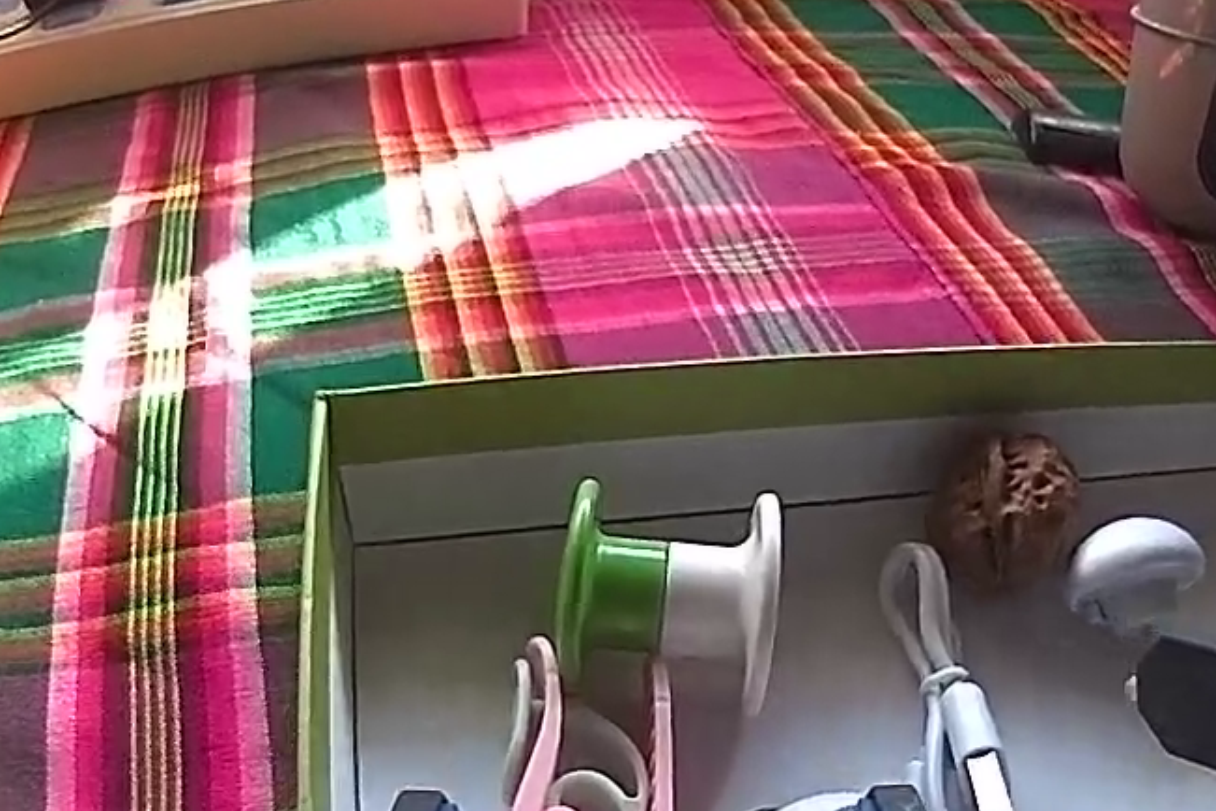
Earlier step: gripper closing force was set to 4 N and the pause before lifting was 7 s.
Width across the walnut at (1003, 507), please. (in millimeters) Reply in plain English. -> In reality, the walnut at (1003, 507) is 27 millimeters wide.
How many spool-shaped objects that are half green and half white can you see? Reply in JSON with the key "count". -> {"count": 1}
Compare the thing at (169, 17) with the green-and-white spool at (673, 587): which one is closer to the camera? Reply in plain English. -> Between the green-and-white spool at (673, 587) and the thing at (169, 17), the nearer to the camera turns out to be the green-and-white spool.
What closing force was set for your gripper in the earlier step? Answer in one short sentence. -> The closing force was set to 4 N.
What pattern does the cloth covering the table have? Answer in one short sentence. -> The cloth has a colourful plaid pattern.
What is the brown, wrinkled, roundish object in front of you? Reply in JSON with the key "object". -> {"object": "walnut"}
